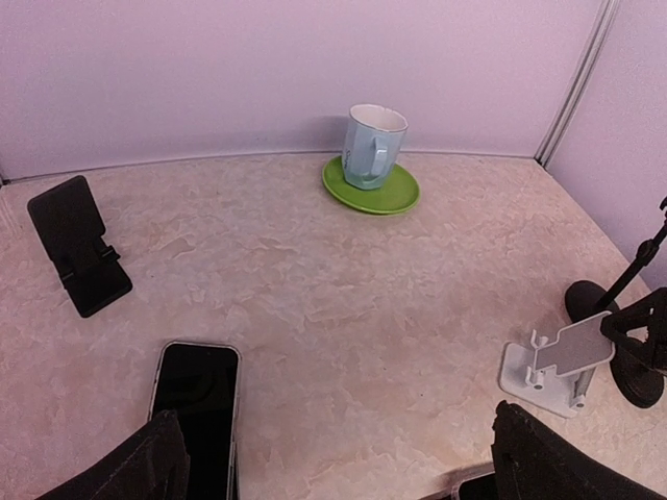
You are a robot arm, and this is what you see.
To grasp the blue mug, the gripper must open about 7.4 cm.
